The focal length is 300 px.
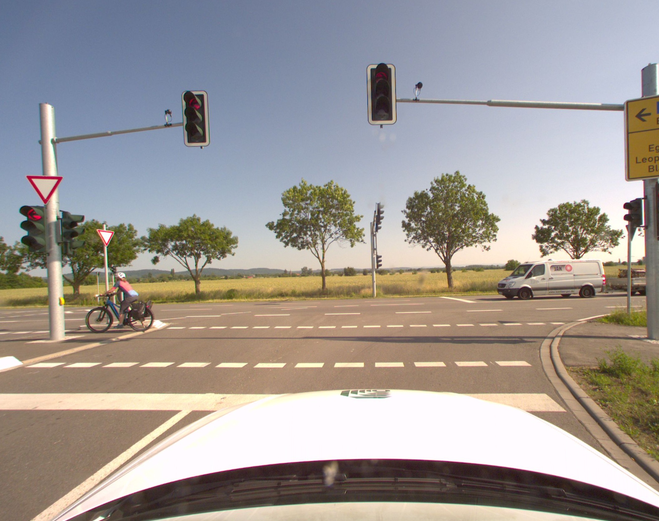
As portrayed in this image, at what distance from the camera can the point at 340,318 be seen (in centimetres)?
1133

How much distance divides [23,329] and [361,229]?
94.1ft

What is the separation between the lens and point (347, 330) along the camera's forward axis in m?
8.44

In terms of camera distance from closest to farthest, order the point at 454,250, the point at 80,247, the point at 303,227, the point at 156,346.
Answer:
the point at 156,346 → the point at 80,247 → the point at 454,250 → the point at 303,227

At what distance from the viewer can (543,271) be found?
16641 mm

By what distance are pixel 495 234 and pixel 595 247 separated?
12493 millimetres

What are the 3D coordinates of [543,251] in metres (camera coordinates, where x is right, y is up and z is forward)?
(24.95, 1.06, 33.02)

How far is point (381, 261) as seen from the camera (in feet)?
81.6

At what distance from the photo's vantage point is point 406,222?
3485 centimetres

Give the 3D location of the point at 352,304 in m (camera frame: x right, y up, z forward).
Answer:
(1.49, -2.59, 18.19)

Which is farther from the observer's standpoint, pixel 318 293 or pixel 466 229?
pixel 318 293

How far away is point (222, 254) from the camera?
3907 centimetres

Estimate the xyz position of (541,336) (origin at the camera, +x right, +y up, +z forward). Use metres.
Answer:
(5.03, -1.77, 6.64)

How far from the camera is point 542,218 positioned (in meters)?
32.5

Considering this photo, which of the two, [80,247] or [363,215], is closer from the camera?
[80,247]

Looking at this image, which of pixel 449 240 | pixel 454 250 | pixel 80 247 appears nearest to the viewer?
pixel 80 247

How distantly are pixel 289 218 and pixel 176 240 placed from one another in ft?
42.3

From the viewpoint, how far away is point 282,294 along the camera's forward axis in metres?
33.7

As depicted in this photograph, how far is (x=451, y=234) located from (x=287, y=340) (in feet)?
90.1

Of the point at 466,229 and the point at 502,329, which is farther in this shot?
the point at 466,229

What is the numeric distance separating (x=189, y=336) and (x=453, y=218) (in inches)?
1221

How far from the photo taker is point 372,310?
1365 cm

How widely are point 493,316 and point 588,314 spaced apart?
129 inches
